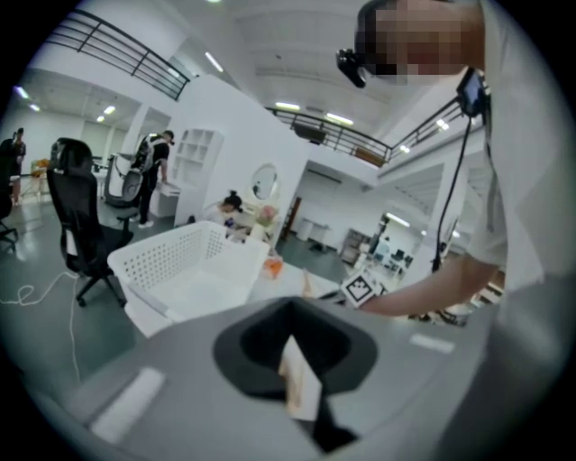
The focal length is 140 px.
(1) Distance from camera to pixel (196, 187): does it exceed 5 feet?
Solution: yes
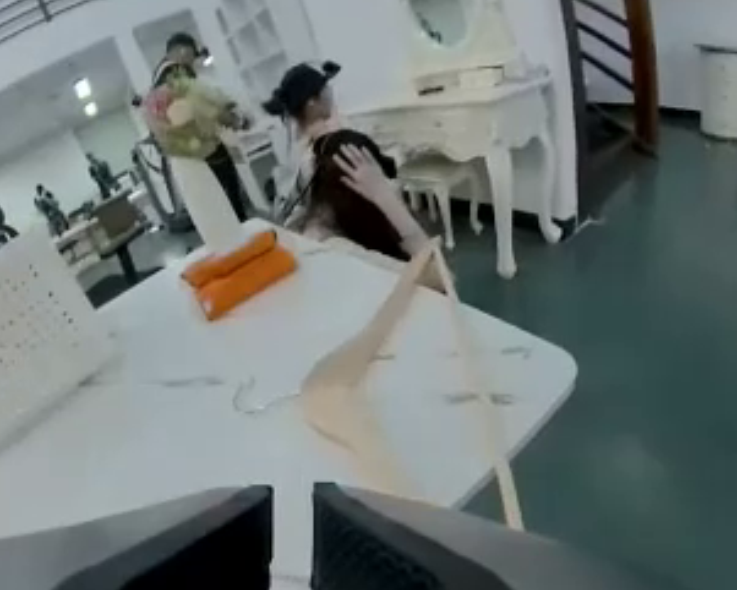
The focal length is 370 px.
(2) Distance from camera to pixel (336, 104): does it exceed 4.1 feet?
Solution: yes
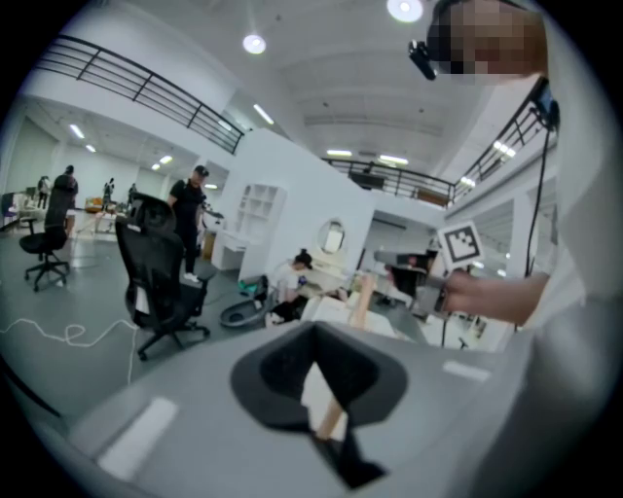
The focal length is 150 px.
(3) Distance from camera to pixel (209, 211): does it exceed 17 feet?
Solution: no
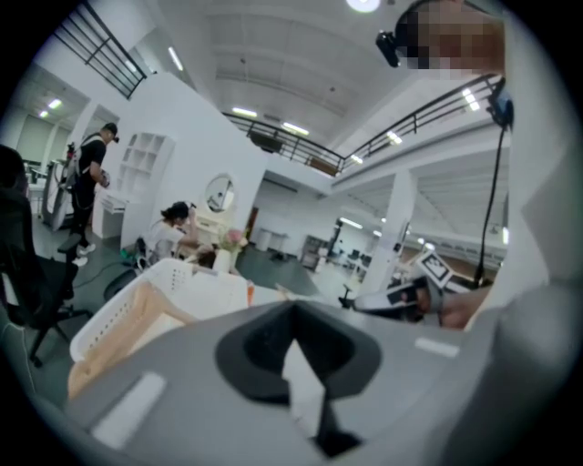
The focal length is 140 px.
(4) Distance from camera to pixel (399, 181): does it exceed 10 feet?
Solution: no
